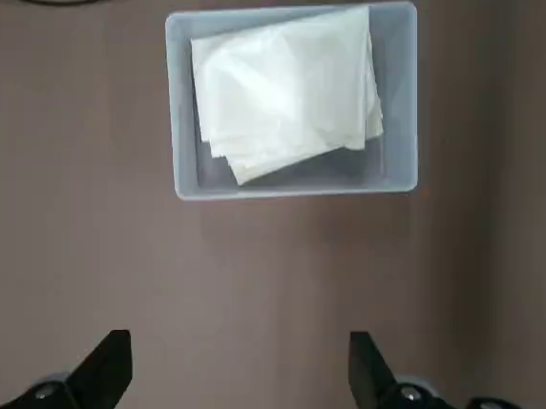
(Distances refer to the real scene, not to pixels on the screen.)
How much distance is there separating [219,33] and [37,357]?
0.603m

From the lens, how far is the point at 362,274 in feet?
1.966

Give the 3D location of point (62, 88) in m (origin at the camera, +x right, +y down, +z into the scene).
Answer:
(-0.331, -0.183, 0.575)

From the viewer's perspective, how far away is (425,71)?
0.583m

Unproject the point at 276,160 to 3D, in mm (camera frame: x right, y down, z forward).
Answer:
(5, -63, 543)

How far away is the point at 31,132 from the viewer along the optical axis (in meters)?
0.578

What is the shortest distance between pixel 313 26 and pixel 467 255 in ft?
1.380

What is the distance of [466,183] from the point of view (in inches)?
23.32

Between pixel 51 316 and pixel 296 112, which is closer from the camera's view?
pixel 296 112

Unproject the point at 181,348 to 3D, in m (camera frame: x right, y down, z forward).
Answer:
(-0.152, 0.241, 0.605)

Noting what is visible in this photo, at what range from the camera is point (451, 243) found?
59.6cm

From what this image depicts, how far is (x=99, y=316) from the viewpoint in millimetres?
600

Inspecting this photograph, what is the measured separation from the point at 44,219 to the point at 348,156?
502 mm

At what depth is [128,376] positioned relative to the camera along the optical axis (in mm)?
134

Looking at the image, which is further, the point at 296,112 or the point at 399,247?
the point at 399,247

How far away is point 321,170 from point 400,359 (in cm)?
33.9

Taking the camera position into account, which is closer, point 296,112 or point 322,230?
point 296,112

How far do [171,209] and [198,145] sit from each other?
0.111m

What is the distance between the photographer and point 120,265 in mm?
595

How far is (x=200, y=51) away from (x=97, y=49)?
0.577 feet

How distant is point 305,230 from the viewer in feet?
1.955
